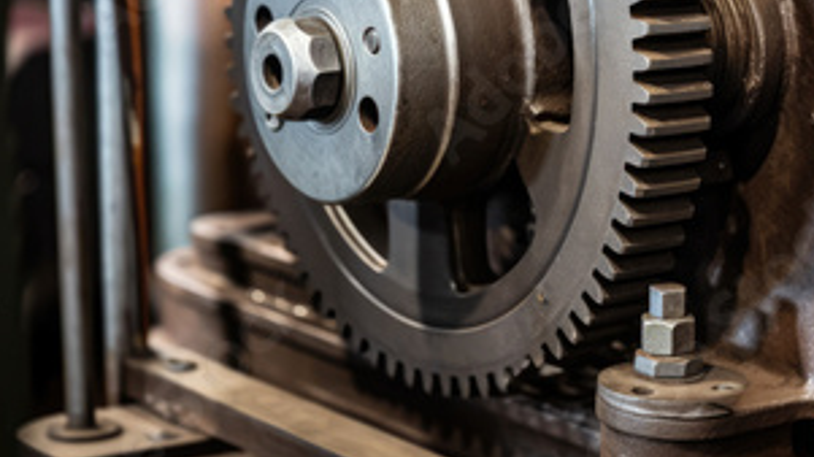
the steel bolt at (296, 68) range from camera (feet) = 5.3
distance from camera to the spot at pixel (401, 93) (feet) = 5.3
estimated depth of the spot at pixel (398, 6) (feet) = 5.3
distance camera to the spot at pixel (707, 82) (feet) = 5.2
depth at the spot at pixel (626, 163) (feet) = 5.2
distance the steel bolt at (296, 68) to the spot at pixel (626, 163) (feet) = 0.6
